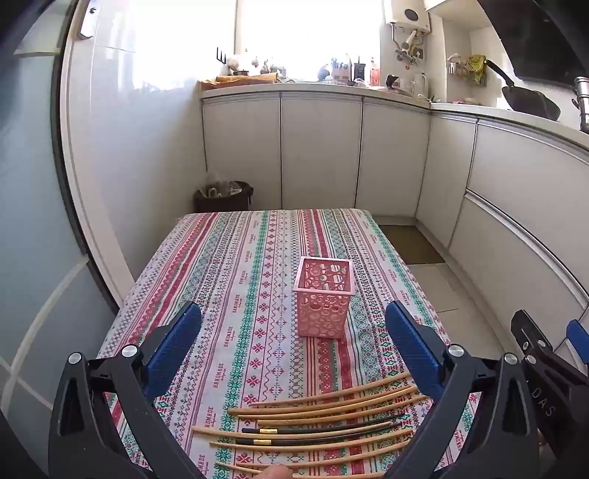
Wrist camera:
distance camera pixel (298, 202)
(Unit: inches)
47.0 inches
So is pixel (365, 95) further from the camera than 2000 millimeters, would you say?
no
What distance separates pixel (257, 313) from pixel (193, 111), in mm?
937 millimeters
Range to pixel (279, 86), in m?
0.868 meters
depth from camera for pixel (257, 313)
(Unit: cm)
36.3 centimeters
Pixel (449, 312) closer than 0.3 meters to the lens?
no
